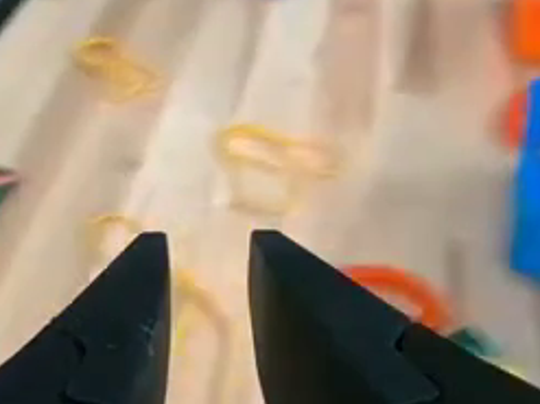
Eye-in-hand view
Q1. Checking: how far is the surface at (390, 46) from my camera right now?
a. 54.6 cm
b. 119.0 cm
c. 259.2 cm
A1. a.

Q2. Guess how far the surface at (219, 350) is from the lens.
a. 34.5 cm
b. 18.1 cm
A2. a.

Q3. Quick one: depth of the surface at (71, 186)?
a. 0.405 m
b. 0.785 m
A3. a.

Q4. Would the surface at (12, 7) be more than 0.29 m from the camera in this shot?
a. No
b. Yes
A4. b.

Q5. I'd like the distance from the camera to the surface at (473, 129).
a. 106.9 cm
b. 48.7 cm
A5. b.

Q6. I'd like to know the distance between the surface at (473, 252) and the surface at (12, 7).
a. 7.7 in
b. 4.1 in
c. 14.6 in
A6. c.

